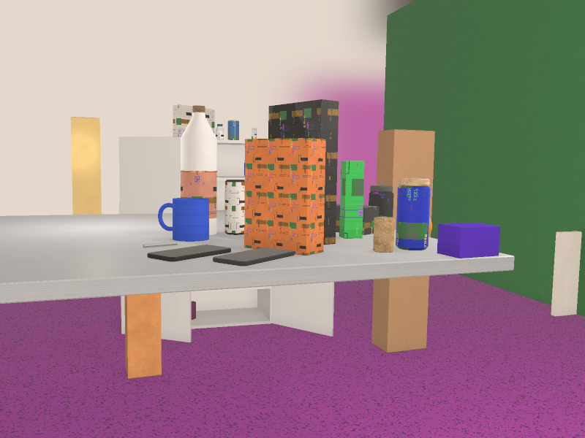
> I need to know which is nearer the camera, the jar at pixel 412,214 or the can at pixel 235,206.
the jar
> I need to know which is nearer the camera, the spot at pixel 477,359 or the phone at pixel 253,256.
the phone at pixel 253,256
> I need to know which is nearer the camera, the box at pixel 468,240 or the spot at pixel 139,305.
the box at pixel 468,240
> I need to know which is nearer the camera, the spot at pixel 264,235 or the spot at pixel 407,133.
the spot at pixel 264,235
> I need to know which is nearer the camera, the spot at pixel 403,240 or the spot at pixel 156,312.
the spot at pixel 403,240
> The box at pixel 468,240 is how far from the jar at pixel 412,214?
0.4 ft
